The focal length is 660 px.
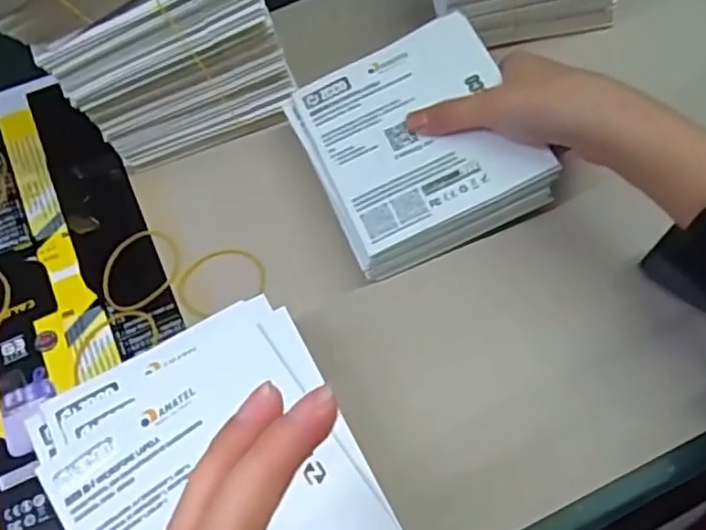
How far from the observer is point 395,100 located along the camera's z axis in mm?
386

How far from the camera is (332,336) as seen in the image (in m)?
0.366

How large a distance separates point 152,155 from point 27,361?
13.8cm

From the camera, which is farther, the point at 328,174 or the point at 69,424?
the point at 328,174

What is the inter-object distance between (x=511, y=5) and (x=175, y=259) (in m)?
0.258

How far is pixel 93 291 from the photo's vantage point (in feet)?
1.274

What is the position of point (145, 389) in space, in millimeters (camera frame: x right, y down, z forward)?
(-94, 57, 304)

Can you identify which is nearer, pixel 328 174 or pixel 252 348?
pixel 252 348

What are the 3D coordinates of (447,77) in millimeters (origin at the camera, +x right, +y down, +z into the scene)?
(55, -108, 383)

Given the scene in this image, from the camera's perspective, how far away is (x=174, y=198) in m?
0.415

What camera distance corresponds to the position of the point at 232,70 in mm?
383

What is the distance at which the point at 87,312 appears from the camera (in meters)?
0.383

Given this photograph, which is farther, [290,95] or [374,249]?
[290,95]

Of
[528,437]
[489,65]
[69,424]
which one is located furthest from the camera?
[489,65]

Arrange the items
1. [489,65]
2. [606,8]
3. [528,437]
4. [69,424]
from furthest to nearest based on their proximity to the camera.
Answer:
[606,8], [489,65], [528,437], [69,424]

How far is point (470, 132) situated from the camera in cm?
36.6

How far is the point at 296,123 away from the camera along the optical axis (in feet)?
1.304

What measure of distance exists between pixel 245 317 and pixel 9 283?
165mm

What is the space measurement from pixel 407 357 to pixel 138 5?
22.8cm

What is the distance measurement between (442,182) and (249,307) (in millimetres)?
123

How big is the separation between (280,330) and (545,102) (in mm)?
176

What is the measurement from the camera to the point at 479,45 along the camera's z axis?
0.390m

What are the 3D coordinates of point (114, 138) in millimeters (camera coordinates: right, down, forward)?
(-137, -73, 393)
